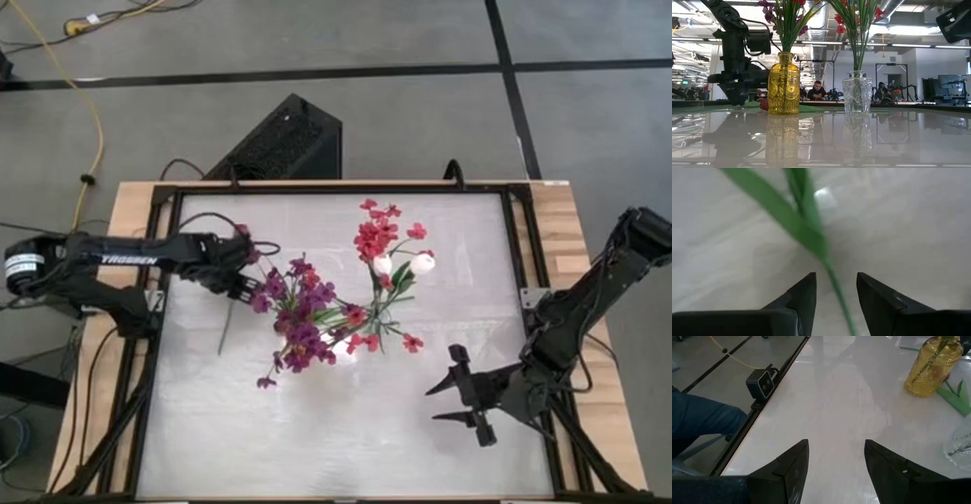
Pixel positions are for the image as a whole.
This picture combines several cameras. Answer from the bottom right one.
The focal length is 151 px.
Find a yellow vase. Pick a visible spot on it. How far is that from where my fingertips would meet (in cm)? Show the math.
Where the fingertips would meet: at (837, 447), depth ≈ 10.9 cm
Yellow vase: at (932, 366), depth ≈ 26.8 cm
Ahead = object depth - fingertip depth = 26.8 - 10.9 = 15.9 cm
Right of the fingertips ≈ 18.4 cm
Down from the fingertips ≈ -11.7 cm
Total distance = sqrt(ahead^2 + right^2 + down^2) = sqrt(15.9^2 + 18.4^2 + (-11.7)^2) = 27.0 cm
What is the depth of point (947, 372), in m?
0.273
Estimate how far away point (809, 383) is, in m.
0.351
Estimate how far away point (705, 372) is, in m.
1.763
